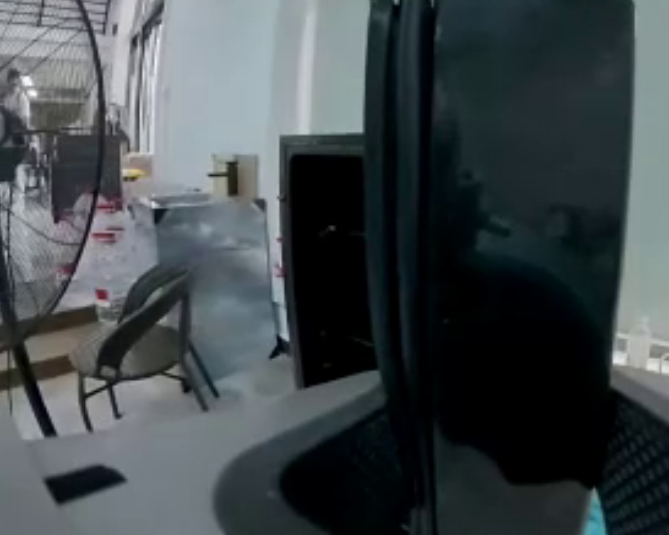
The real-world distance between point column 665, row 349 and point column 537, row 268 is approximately 3.8 feet.
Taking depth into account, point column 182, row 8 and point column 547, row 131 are 12.1 feet apart.
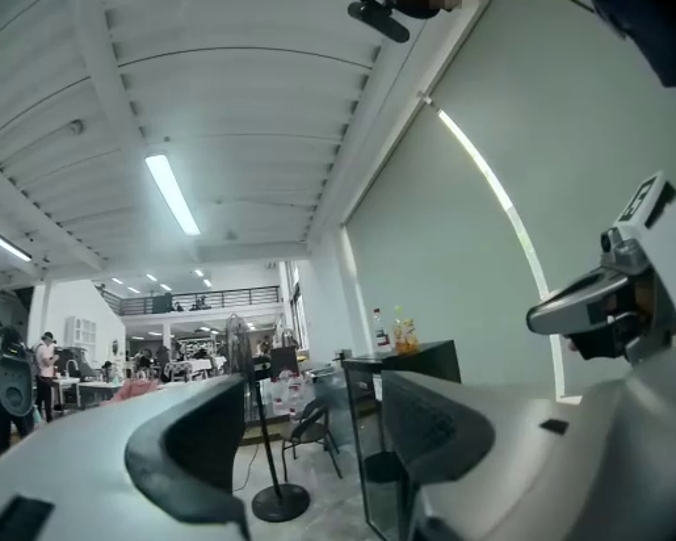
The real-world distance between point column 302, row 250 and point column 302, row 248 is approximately 0.1 feet.
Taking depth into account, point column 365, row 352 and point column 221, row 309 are 9.8 feet apart.
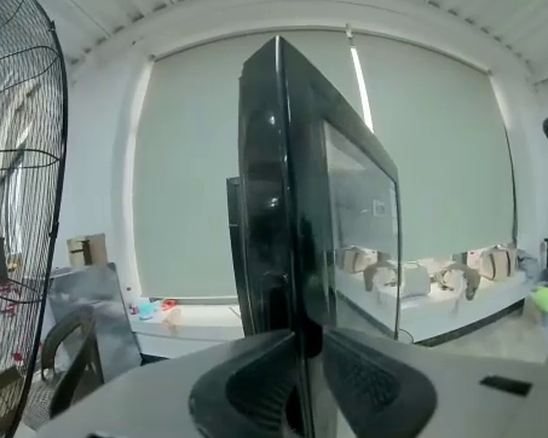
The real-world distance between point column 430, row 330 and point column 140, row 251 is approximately 7.2 feet.
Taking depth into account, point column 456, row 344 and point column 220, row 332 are 5.4 feet apart.
